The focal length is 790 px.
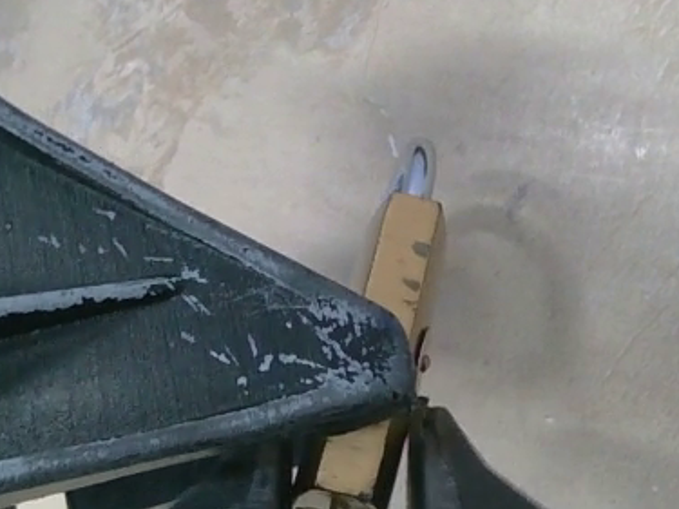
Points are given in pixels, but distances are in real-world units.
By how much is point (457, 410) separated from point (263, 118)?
0.145m

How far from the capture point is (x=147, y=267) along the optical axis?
0.370 ft

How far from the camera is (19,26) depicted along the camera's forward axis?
474 mm

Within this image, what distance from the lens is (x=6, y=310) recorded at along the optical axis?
105 mm

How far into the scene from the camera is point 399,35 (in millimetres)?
278

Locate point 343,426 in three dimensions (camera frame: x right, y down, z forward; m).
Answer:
(0.001, 0.025, 0.113)

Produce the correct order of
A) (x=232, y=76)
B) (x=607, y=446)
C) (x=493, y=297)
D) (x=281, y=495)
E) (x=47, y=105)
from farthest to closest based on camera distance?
(x=47, y=105) → (x=232, y=76) → (x=493, y=297) → (x=607, y=446) → (x=281, y=495)

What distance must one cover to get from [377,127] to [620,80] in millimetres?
86

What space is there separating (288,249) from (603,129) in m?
0.121

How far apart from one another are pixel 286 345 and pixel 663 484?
127 millimetres

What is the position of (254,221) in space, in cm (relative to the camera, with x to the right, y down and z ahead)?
(-3.3, -1.3, 30.5)

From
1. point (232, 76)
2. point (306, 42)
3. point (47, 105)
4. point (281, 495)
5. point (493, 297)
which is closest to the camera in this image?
point (281, 495)

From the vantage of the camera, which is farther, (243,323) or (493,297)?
(493,297)

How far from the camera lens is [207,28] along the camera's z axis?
35.1 centimetres

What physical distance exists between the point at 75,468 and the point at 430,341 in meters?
0.156

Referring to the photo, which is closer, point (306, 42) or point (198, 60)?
point (306, 42)

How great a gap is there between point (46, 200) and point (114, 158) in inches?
10.69

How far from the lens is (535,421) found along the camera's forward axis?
0.216m

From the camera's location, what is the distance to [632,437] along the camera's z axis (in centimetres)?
19.8

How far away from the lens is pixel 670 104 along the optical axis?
0.689 ft

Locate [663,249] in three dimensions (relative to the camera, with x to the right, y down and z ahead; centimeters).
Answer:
(8.5, -0.1, 20.3)

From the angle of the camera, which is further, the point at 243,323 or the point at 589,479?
the point at 589,479

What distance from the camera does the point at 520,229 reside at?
23.1cm
